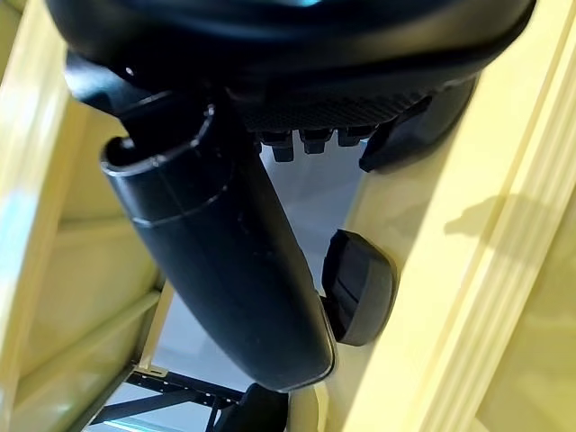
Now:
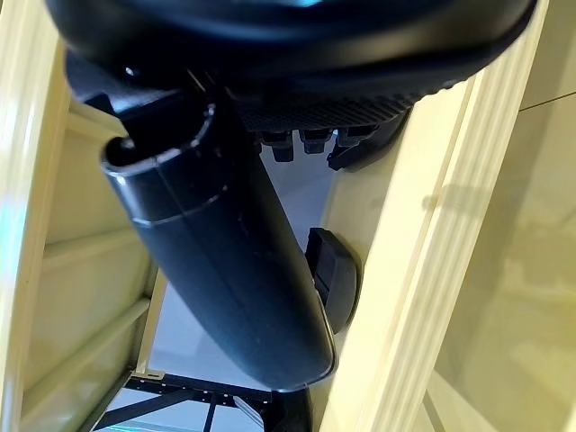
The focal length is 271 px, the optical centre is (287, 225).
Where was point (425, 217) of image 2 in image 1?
[488, 221]
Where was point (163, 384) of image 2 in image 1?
[165, 382]
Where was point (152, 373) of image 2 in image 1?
[155, 370]
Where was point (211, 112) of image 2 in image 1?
on the gripper
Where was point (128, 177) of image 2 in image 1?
on the gripper
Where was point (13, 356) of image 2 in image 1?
[12, 336]
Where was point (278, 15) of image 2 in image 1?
on the gripper
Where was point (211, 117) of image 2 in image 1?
on the gripper
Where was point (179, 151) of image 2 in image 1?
on the gripper
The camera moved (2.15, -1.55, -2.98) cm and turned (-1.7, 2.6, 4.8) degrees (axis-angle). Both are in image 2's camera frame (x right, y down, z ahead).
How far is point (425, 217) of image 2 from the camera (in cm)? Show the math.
Match in image 1: (488, 221)
Lens distortion: small
Corrected for the turn = (488, 221) rotated by (1.7, -2.6, -4.8) degrees = (469, 197)
Parallax in x = 469 - 425 = 44 px
Pixels from centre = 469 - 287 = 182 px
Depth = (focal length * move right - pixels from centre * move ahead) / parallax = (271 * 2.15 - 182 * (-2.98)) / 44 = (582.65 - (-542.36)) / 44 = 1125.01 / 44 = 25.6 cm
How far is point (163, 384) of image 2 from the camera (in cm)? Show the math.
Match in image 1: (165, 382)
Lens distortion: small
Corrected for the turn = (165, 382) rotated by (1.7, -2.6, -4.8) degrees = (166, 385)
Parallax in x = 166 - 163 = 3 px, too small to triangulate
Estimated depth ≈ 80.7 cm
